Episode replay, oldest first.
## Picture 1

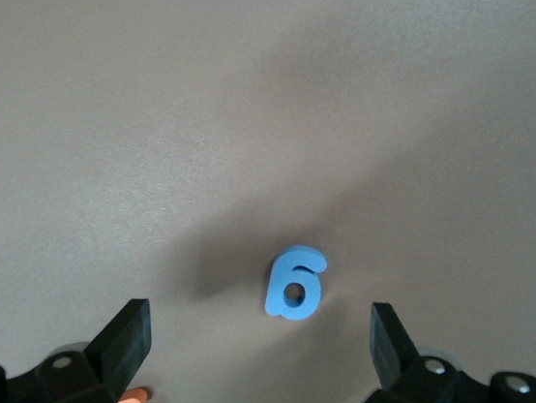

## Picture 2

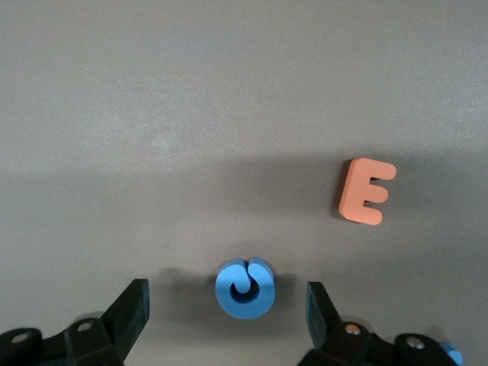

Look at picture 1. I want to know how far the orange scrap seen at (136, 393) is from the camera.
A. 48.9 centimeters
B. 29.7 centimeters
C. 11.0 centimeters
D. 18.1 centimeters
D
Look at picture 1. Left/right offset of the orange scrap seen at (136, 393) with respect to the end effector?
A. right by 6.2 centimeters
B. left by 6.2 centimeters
B
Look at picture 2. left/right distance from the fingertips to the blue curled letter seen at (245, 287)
right by 1.0 centimeters
